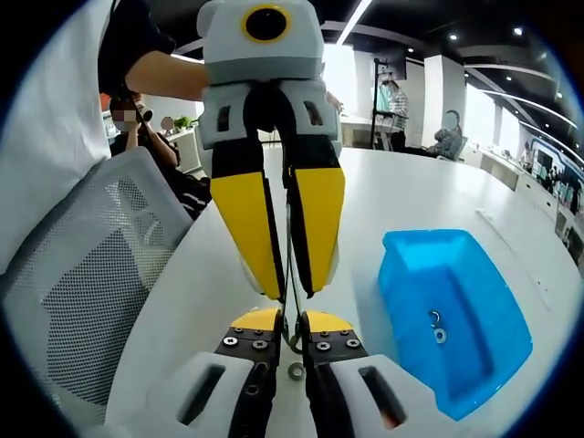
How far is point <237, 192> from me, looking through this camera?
0.070 m
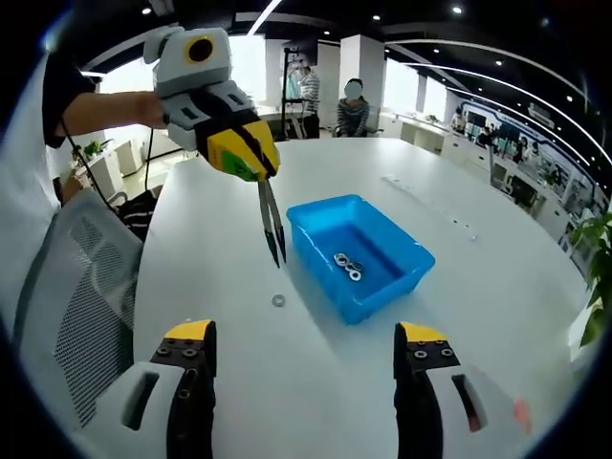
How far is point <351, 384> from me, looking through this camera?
0.143 m
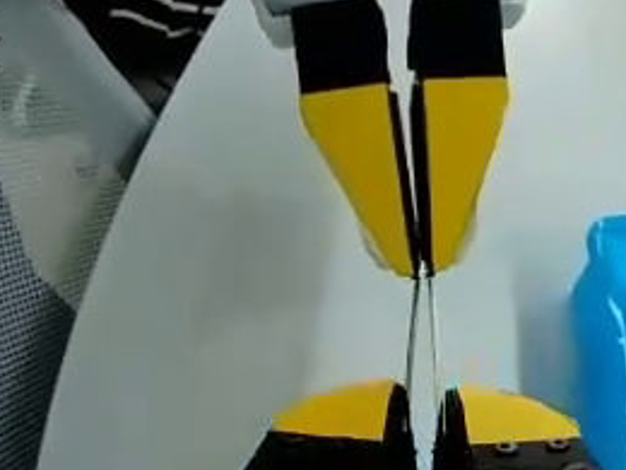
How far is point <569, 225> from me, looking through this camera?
0.246 m
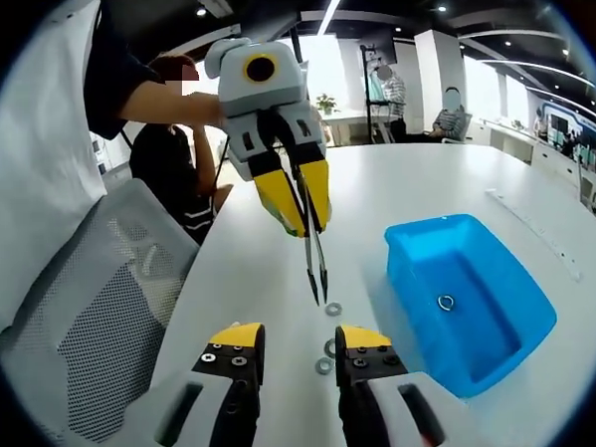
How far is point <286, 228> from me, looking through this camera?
0.133 m
